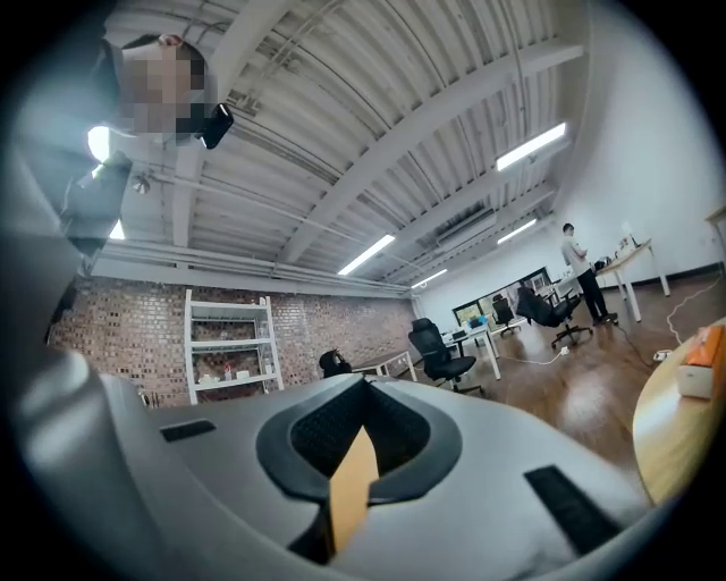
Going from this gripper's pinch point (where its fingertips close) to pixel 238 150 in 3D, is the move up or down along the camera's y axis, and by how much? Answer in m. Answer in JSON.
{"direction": "up", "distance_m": 1.421}

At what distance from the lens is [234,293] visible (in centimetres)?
243.7

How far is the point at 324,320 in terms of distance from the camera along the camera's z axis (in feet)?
11.49

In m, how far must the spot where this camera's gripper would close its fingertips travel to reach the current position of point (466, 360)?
2.22

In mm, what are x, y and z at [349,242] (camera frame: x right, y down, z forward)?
(-238, -916, 3241)

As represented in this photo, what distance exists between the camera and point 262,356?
89.06 inches

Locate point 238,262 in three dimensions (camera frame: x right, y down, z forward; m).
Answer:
(-1.842, -0.408, 2.247)

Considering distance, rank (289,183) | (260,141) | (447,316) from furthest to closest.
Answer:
(447,316) > (289,183) > (260,141)

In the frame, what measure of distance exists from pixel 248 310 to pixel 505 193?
5242 millimetres

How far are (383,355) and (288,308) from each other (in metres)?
2.37

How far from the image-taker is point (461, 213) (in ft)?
10.62

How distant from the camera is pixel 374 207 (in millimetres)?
2552

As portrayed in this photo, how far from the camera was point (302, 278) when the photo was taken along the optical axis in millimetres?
3156

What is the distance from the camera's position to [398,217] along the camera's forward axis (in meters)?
2.93

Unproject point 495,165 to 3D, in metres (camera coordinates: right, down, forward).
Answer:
(2.208, -2.081, 2.075)

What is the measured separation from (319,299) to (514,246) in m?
5.70

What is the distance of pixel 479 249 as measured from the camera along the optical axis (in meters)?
4.48

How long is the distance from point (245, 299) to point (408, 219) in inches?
126.38

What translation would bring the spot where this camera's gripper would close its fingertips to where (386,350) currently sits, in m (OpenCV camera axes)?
(0.641, 1.544, 4.327)

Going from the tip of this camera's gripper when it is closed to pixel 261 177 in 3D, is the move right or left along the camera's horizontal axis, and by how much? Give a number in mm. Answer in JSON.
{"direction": "left", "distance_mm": 1121}

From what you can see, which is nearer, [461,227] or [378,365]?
[378,365]

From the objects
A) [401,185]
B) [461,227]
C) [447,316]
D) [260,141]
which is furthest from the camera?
[447,316]

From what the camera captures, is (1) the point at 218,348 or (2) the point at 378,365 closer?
(1) the point at 218,348

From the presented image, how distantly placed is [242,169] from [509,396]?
374.6 centimetres

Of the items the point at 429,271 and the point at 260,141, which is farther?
the point at 429,271

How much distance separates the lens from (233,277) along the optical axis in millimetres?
2481

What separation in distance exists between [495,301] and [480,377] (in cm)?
340.9
